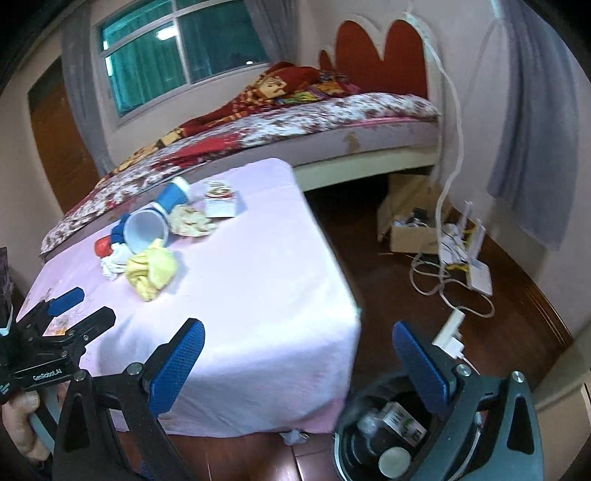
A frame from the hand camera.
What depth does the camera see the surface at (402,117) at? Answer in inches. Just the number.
26.6
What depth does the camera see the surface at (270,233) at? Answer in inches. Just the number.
12.1
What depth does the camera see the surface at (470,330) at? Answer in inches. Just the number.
20.6
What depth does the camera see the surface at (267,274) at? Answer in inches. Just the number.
9.8
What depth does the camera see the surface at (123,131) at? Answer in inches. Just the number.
55.9
